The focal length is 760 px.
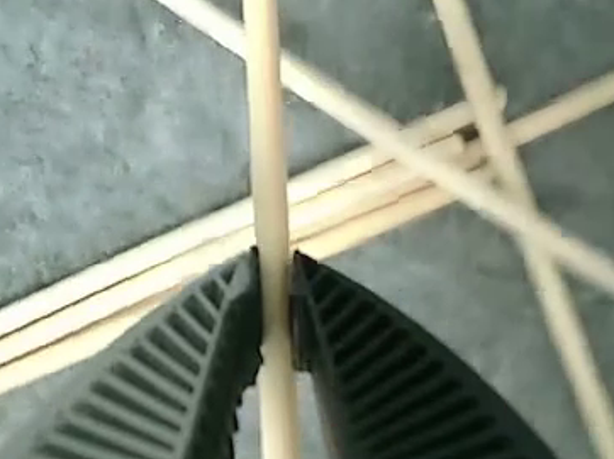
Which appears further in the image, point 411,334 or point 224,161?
point 224,161

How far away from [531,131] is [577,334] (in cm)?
5.5

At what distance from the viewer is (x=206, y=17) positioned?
165 millimetres

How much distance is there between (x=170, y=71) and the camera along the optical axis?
0.17 meters

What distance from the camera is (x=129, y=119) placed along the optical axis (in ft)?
0.57

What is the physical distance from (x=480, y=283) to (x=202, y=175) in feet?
0.24

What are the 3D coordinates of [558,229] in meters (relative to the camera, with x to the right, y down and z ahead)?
(0.061, 0.000, 0.184)

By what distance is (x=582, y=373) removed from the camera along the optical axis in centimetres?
19.7

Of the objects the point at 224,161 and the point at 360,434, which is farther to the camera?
the point at 224,161

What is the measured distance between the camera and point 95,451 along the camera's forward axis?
0.09 m

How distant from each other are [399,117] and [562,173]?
0.137ft

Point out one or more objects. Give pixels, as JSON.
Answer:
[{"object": "held chopstick", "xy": [255, 31]}]

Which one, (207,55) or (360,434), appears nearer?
(360,434)

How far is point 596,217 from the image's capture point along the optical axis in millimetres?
183

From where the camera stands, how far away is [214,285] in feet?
0.40

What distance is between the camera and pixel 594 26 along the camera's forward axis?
16.8 cm

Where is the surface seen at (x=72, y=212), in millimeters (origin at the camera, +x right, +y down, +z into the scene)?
(-54, -4, 180)

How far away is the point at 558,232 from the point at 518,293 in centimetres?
1.8
